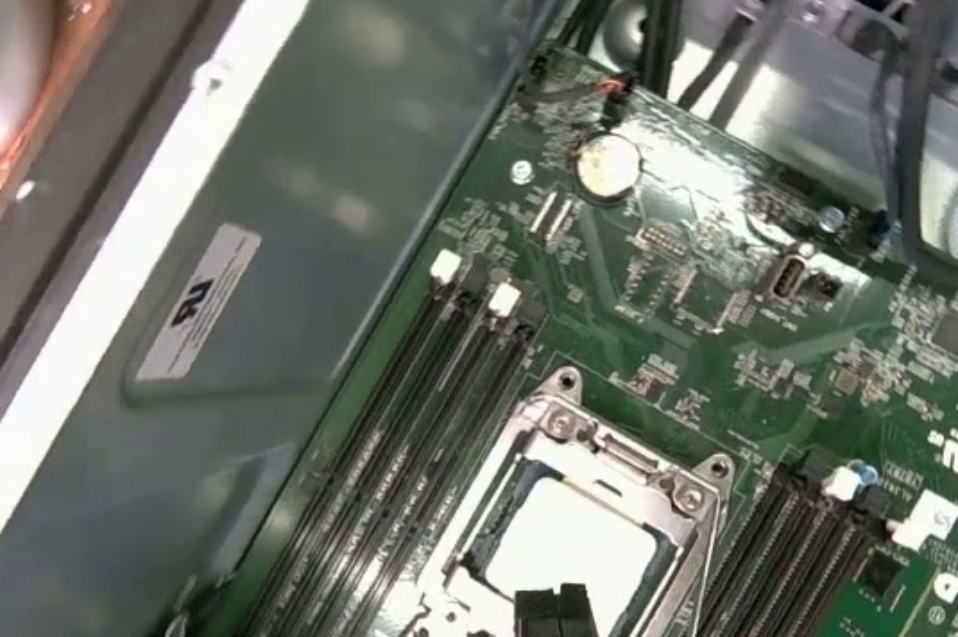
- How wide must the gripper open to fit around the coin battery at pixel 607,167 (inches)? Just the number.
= 0.8
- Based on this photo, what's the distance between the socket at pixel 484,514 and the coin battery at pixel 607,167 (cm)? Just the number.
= 11.6
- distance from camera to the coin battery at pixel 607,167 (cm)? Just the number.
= 22.5
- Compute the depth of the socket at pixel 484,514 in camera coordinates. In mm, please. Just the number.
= 222
